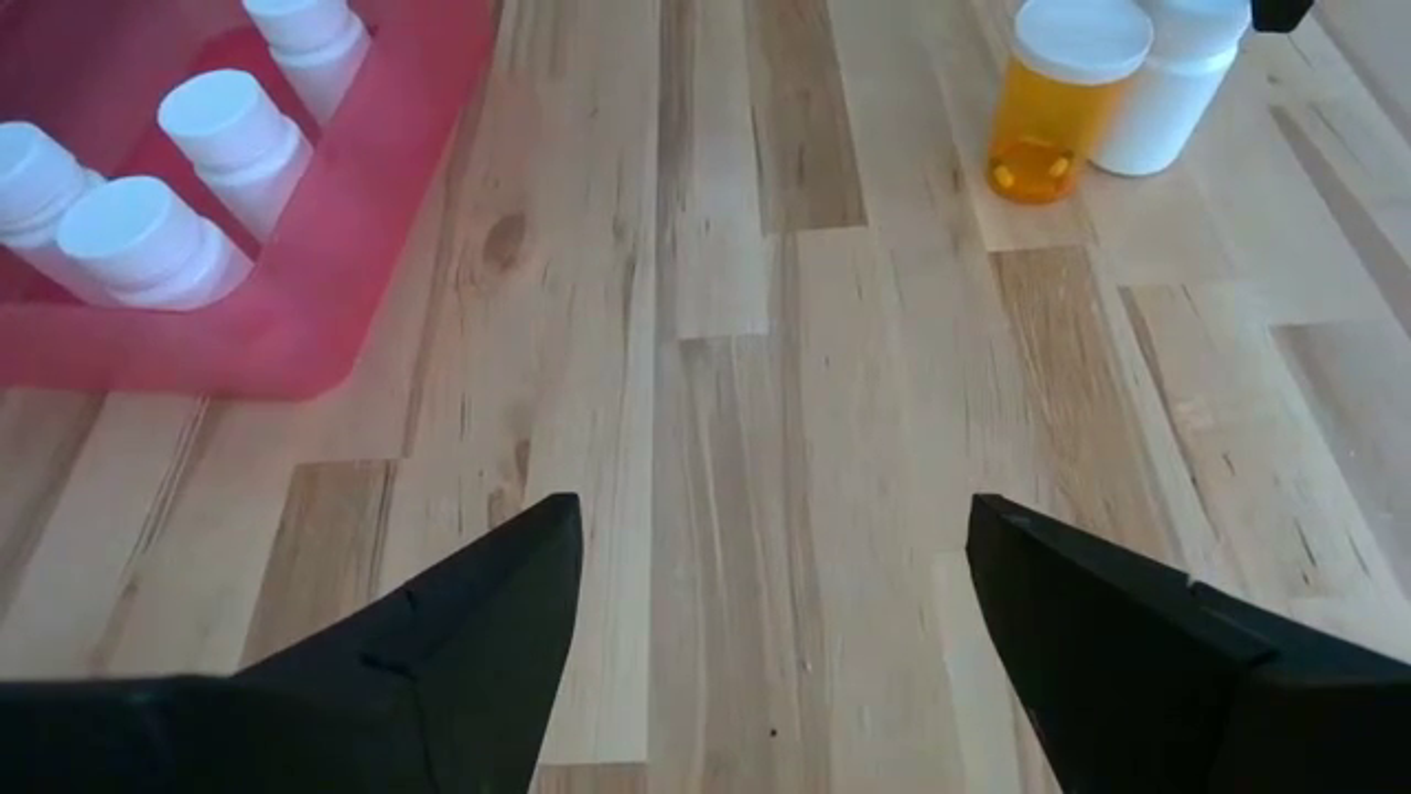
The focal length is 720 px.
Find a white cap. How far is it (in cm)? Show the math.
Pixel: (1081, 36)
Opposite edges: (1017, 43), (1151, 43)
Size in pixels = 1151 - 1017 = 134 px
Real size ≈ 4.4 cm
Depth = focal length * real size / size in pixels = 720 * 4.4 / 134 = 23.6 cm
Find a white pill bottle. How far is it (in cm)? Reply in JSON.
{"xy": [1162, 102], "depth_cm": 26.5}
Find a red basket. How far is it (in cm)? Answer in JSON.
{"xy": [95, 54], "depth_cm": 35.2}
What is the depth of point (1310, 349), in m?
0.25
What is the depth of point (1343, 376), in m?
0.24
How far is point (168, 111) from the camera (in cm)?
25.2
